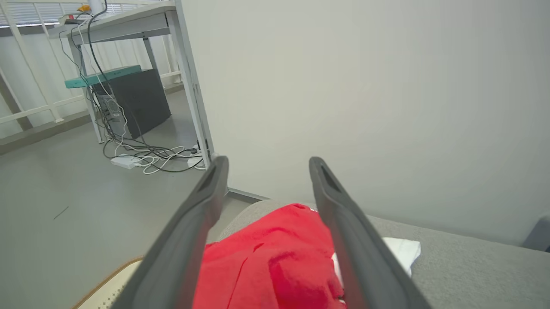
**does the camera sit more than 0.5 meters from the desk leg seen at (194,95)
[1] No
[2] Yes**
[2] Yes

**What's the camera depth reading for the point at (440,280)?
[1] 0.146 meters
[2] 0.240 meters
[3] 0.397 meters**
[2] 0.240 meters

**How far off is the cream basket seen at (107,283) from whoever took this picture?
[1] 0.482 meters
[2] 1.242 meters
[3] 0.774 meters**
[1] 0.482 meters

